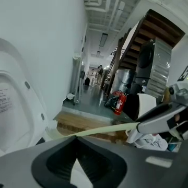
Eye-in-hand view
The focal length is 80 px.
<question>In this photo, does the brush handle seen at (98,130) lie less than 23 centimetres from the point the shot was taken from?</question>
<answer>yes</answer>
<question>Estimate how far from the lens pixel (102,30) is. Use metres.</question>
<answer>Depth: 2.462 metres.</answer>
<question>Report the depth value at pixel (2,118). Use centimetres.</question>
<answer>17.1 centimetres or so.</answer>
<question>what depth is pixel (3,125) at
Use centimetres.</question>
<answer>Maybe 17.2 centimetres.</answer>
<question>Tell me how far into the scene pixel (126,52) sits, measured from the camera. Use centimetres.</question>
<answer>Looks like 254.0 centimetres.</answer>
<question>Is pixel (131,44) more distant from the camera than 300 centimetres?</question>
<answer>no</answer>
